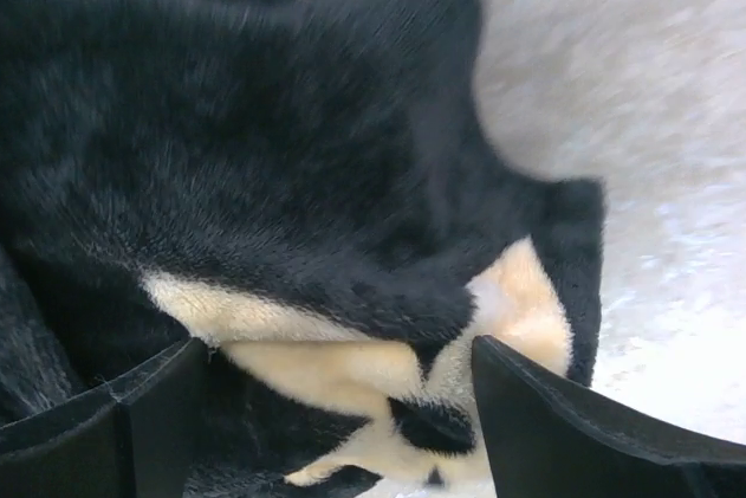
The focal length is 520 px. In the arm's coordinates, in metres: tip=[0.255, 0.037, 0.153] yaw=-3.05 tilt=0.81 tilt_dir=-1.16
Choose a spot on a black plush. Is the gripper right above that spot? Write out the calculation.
Black plush: at (1, 192)
Where the gripper would land: (338, 344)
Offset right in the image ≈ -0.076 m
Offset up in the image ≈ 0.044 m
Image right, in the arm's axes = (cos(yaw), sin(yaw)) = (cos(-3.05), sin(-3.05)) = (-0.996, -0.091)
Image up, in the arm's axes = (-sin(yaw), cos(yaw)) = (0.091, -0.996)
Move = offset right * image right + offset up * image up = -0.076 * (-0.996, -0.091) + 0.044 * (0.091, -0.996) = (0.080, -0.037) m
Goal = tip + move = (0.255, 0.037) + (0.080, -0.037) = (0.335, 0.000) m
Length of the move = sqrt(0.080^2 + (-0.037)^2) = 0.088 m
Lined up (within 0.02 m)? 0.088 >= 0.02, so no
